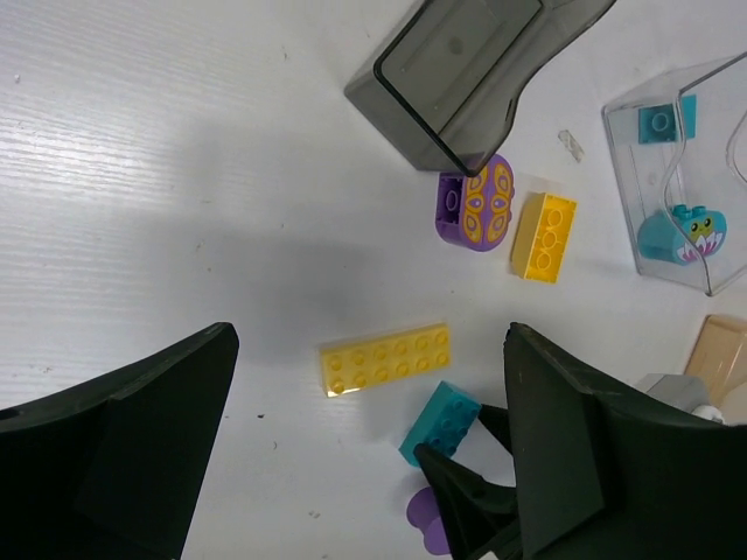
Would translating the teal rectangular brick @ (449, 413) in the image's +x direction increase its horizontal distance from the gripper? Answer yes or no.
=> Yes
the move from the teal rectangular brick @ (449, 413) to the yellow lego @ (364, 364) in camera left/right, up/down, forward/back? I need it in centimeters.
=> Left: 6.2 centimetres; up: 4.0 centimetres; back: 2.5 centimetres
